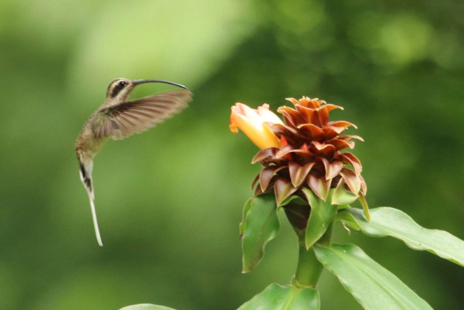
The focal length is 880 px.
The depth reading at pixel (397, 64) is 0.757 m.
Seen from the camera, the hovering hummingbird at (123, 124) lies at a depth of 0.558 m.
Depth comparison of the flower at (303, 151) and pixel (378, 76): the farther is pixel (378, 76).
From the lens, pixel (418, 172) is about 0.758 m away.
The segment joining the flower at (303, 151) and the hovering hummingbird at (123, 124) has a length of 0.153 m.
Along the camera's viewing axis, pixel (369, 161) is 0.767 m out.
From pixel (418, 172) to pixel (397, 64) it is 0.095 m.
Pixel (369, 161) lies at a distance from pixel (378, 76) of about 0.074 m.
